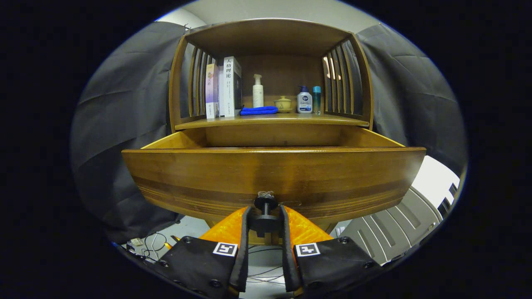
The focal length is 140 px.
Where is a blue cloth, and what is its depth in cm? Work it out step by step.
Position in the image: (259, 110)
Opposite edges: (240, 111), (278, 109)
Apparent size = sqrt((278 - 240)**2 + (111 - 109)**2) = 38 px
Physical size ~ 13.7 cm
Depth = focal length * physical size / apparent size = 140 * 13.7 / 38 = 50.5 cm
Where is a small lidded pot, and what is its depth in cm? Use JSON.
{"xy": [284, 104], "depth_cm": 51.2}
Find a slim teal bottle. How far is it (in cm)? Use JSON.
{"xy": [316, 99], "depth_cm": 50.6}
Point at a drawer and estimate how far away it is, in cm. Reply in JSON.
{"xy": [274, 178], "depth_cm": 14.5}
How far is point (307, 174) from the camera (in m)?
0.142
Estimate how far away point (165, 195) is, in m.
0.169
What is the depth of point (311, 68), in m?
0.517
